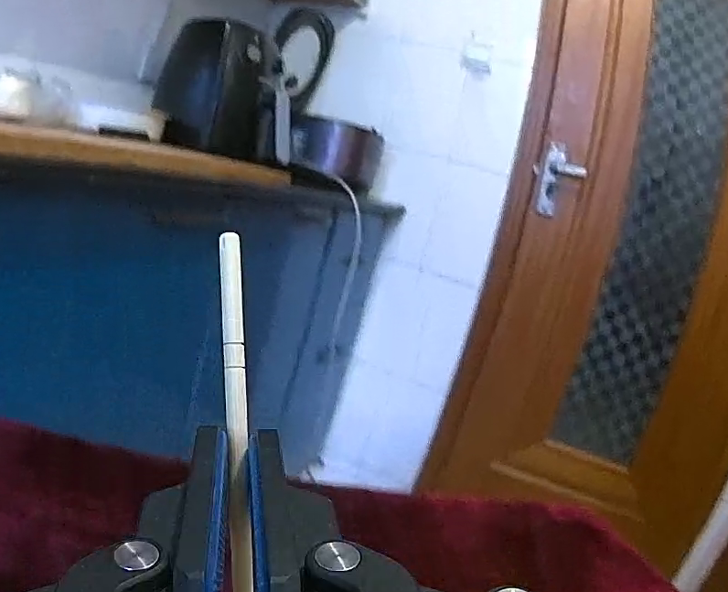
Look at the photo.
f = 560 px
Operator: Estimate the camera's range to the point at (562, 19). No need to be exact.
Robot: approx. 1286 mm
Operator: Give a pixel on the red cloth, and its distance along the optical axis in mm. Don't guess: give "none" if it isn't shown.
Robot: (37, 494), 290 mm
